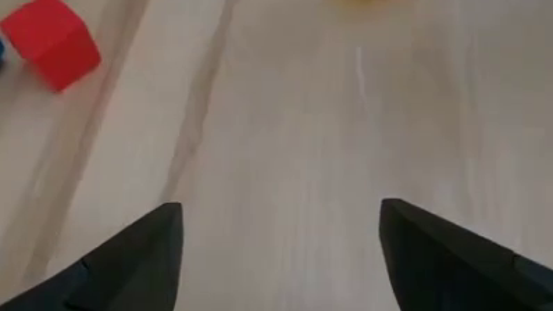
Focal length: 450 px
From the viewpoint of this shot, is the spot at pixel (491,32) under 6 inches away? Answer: no
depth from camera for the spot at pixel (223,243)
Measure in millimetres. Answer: roughly 186 millimetres
